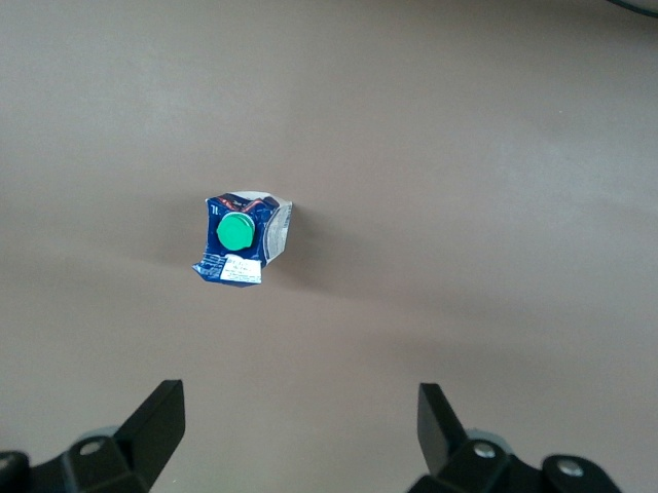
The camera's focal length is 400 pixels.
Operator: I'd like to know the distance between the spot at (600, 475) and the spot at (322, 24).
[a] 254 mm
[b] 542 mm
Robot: b
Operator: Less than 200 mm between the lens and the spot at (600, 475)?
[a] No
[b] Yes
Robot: b
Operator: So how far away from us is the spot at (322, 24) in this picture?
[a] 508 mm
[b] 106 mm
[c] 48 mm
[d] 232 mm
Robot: a
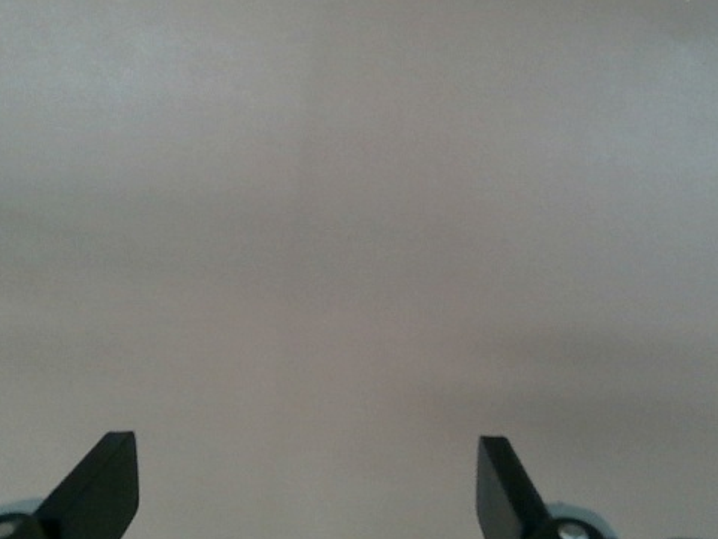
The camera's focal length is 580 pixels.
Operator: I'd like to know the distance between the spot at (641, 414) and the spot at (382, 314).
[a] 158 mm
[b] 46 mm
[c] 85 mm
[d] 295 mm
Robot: d
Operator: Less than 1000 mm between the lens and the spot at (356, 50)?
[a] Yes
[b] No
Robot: a
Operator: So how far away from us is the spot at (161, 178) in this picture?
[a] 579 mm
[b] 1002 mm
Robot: a
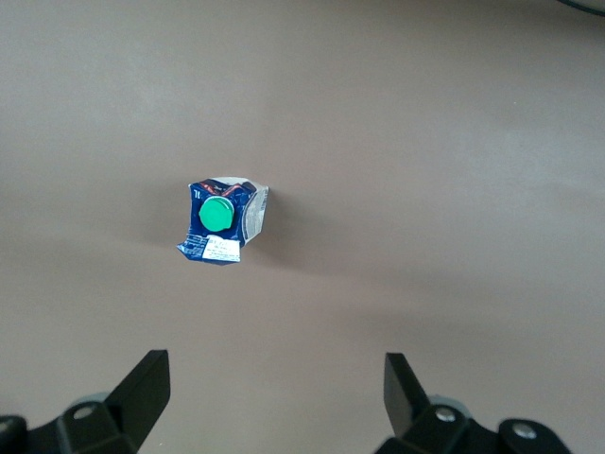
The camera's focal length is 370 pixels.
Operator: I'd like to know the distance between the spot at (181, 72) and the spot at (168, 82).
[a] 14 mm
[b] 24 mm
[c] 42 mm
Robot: b
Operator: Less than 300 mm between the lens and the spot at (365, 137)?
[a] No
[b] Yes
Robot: a
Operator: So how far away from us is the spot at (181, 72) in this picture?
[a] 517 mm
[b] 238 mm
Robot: a
